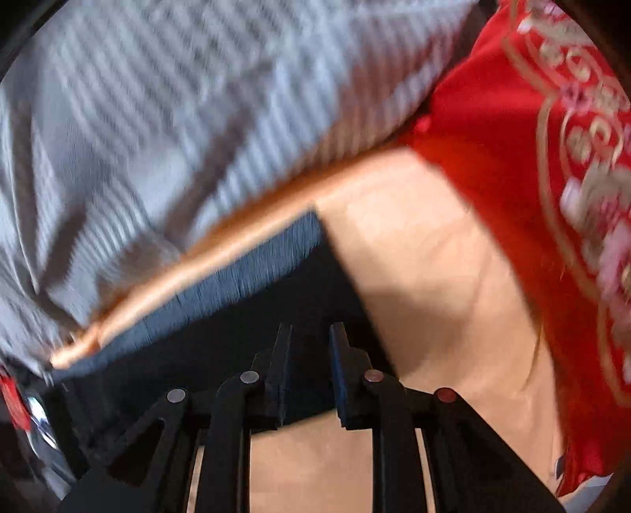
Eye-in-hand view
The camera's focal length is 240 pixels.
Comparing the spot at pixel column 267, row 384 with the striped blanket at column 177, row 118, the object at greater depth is the striped blanket at column 177, row 118.
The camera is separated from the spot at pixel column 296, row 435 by 141 millimeters.
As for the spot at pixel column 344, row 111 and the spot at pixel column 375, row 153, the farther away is the spot at pixel column 375, row 153.
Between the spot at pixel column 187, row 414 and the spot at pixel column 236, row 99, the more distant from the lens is the spot at pixel column 236, row 99.
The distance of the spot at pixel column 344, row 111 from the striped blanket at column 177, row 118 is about 130 millimeters.
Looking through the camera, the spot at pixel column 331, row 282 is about 165 millimeters away.
